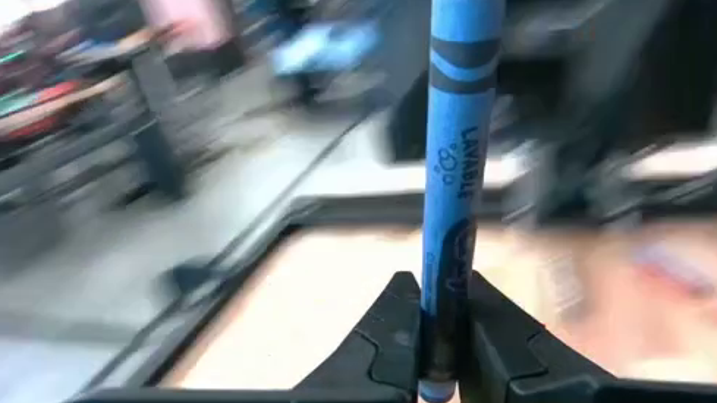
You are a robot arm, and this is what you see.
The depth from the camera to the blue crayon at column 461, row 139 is 0.07 meters.
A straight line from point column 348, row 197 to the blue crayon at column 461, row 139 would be 0.62 meters long.
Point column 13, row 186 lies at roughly 3.22 meters from the camera.
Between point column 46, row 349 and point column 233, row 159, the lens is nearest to point column 46, row 349.
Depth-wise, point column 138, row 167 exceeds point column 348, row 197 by 2.74 meters.
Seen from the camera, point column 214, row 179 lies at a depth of 3.80 meters.
